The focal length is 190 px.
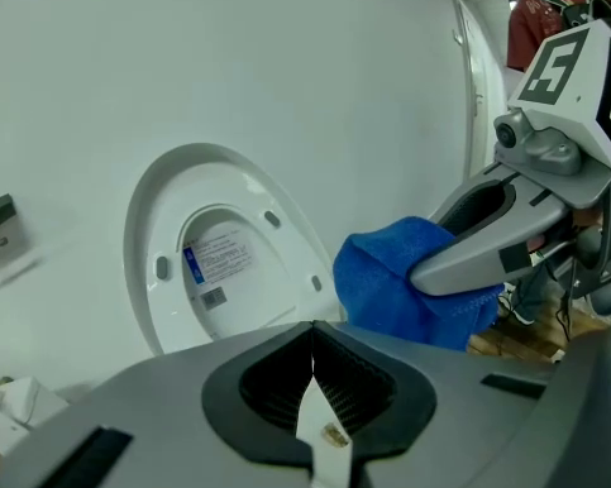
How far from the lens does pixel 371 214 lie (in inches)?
31.76

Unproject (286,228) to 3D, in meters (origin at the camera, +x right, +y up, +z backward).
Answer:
(-0.043, 0.036, -0.433)

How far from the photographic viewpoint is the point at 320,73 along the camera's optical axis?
0.46 m

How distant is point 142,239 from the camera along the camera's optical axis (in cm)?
29.8

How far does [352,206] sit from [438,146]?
88.5 cm

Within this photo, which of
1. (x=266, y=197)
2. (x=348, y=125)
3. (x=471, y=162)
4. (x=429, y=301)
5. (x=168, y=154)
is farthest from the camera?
(x=471, y=162)

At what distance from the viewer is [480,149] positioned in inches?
62.72

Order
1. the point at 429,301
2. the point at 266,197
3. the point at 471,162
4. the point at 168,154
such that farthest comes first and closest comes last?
the point at 471,162 → the point at 266,197 → the point at 168,154 → the point at 429,301

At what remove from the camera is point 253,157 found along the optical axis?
457mm

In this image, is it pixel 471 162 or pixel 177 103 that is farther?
pixel 471 162

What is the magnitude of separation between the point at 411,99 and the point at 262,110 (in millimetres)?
797

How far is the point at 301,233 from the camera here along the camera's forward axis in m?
0.45

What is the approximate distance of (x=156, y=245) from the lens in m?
0.30

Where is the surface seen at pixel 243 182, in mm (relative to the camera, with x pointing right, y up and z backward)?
(-143, 139, -414)

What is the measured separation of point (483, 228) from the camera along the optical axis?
8.8 centimetres

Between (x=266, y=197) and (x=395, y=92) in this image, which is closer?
(x=266, y=197)

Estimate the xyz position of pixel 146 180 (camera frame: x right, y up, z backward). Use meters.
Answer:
(-0.290, 0.108, -0.279)

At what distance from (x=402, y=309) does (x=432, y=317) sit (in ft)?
0.08

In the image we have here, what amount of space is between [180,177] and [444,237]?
43.6 centimetres

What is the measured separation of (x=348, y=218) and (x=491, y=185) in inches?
24.90

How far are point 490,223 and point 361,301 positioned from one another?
0.10 metres

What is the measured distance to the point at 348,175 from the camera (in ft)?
2.15

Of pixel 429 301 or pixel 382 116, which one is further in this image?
pixel 382 116
